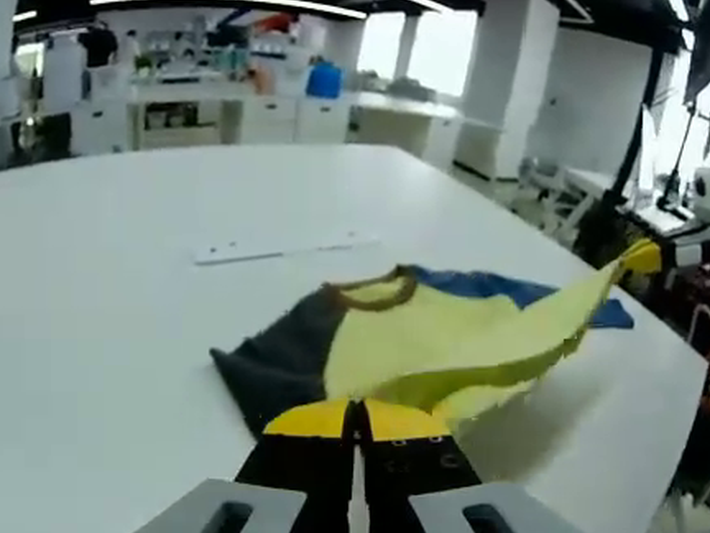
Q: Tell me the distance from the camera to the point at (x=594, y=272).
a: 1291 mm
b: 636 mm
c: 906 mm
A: b
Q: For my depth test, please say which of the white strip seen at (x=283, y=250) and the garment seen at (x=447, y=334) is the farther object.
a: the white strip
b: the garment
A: a
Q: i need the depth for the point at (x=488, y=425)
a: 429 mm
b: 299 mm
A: b
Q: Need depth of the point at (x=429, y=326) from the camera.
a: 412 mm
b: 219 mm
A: a
